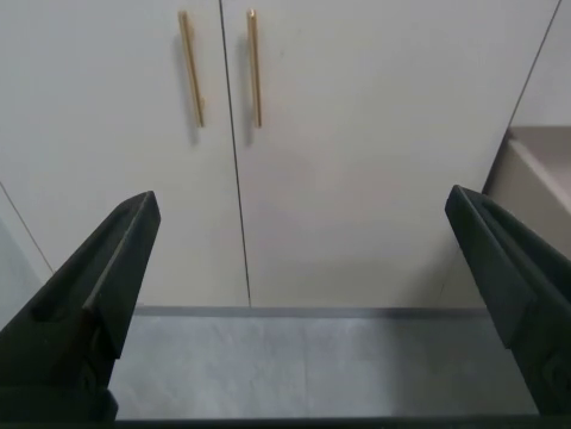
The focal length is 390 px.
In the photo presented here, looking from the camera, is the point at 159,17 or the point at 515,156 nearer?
the point at 159,17

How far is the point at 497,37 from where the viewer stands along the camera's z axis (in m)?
0.47

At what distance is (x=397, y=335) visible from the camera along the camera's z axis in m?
0.87

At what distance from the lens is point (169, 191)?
0.62 meters

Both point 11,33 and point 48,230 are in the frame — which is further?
point 48,230

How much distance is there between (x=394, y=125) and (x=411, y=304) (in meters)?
0.43

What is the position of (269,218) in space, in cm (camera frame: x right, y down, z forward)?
(-2.6, 0.7, 65.5)

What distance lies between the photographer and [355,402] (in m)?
0.77

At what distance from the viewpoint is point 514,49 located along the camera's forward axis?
0.48 meters

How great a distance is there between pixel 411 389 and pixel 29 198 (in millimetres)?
789

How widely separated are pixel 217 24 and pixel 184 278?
0.47 meters

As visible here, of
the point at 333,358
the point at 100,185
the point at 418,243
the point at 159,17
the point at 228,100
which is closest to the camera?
the point at 159,17

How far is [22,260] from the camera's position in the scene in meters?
0.70

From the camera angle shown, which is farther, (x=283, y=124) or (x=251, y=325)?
(x=251, y=325)

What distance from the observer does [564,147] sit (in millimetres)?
612

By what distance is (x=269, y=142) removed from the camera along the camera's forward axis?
55.9cm

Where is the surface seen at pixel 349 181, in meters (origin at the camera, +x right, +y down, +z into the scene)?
(0.099, -0.051, 0.607)

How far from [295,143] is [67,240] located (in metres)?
0.45

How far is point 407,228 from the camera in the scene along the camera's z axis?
26.47 inches

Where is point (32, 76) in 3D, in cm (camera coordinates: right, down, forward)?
(-32.6, -17.8, 49.6)

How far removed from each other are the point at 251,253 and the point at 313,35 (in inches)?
15.18

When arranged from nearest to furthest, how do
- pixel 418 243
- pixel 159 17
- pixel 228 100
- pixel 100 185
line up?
1. pixel 159 17
2. pixel 228 100
3. pixel 100 185
4. pixel 418 243

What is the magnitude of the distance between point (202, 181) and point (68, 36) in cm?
25.4
